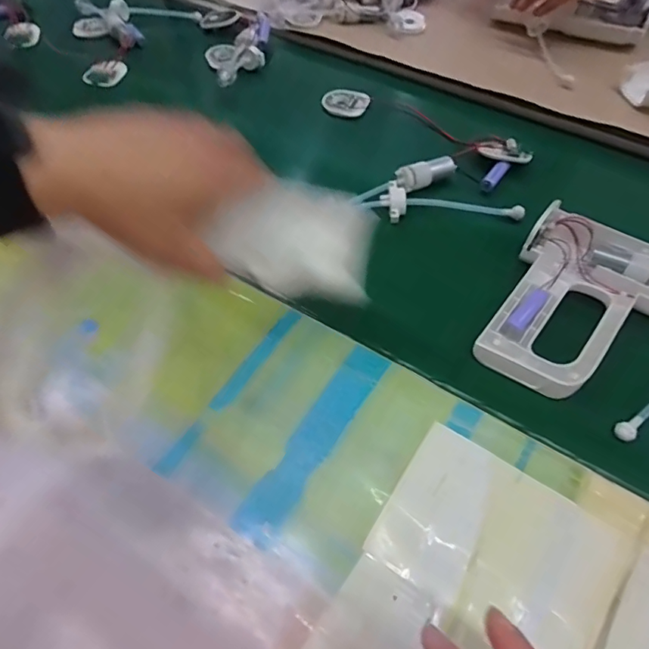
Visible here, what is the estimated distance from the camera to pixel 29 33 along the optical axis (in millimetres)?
730

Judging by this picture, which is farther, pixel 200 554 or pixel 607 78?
pixel 607 78

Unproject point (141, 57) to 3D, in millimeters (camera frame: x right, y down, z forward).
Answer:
(-273, -397, 725)

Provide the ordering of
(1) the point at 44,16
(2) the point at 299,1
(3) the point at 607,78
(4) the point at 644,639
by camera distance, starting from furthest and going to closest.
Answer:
(1) the point at 44,16 > (2) the point at 299,1 > (3) the point at 607,78 > (4) the point at 644,639

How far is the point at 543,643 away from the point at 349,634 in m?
0.114

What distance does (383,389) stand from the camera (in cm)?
38.1

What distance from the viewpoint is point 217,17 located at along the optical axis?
752 mm

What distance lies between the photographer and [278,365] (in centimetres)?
39.7

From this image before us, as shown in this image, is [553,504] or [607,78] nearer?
[553,504]

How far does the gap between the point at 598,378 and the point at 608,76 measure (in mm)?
420

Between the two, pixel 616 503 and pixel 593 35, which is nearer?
pixel 616 503

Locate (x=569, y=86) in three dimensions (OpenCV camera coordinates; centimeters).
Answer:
(31.5, -30.5, 62.5)

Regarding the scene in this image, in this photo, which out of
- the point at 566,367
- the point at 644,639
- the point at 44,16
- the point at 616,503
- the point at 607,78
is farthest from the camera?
the point at 44,16

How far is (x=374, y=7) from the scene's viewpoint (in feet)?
2.388

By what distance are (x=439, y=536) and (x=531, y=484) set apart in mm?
75

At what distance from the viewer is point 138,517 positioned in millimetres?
333

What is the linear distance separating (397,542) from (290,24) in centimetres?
72.2

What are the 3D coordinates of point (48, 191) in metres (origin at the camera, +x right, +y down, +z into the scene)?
(-0.124, -0.060, 0.219)

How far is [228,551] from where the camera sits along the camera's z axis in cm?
32.3

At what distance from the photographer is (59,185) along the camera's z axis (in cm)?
22.1

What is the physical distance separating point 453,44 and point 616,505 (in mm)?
627

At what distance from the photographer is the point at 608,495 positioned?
336 mm
